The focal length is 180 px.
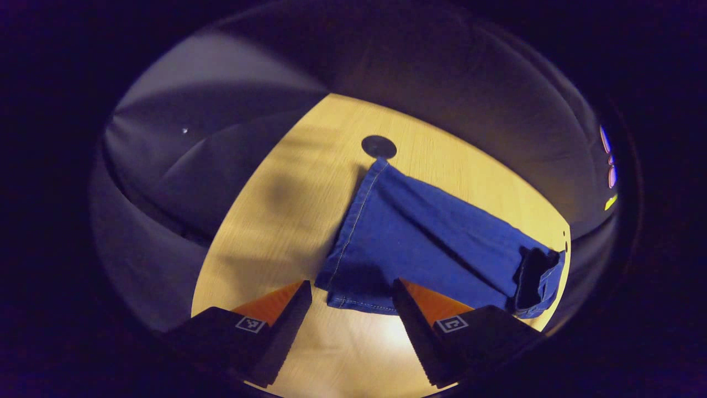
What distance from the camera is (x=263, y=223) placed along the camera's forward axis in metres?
0.177

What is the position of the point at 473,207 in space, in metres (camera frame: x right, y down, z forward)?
(0.169, 0.007, 0.208)

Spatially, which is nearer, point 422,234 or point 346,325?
point 346,325

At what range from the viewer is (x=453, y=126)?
256 mm

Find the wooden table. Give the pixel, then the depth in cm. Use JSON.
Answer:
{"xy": [276, 232], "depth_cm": 17.5}

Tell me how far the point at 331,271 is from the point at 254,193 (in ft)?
0.443

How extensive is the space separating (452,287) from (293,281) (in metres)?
0.180

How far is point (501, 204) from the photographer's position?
0.756ft

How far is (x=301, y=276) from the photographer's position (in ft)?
0.523

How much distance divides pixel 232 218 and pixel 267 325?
152mm

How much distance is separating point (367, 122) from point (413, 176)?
12.5 centimetres

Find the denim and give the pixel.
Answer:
[533,279]

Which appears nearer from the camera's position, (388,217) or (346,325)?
(346,325)

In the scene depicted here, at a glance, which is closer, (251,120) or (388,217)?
(388,217)

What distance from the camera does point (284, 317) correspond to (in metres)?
0.081

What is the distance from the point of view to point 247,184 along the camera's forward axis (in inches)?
7.54

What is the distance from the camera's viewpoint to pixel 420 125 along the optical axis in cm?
27.4

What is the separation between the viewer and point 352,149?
0.233 m

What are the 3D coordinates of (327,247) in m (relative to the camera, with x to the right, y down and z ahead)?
(-0.027, 0.052, 0.176)
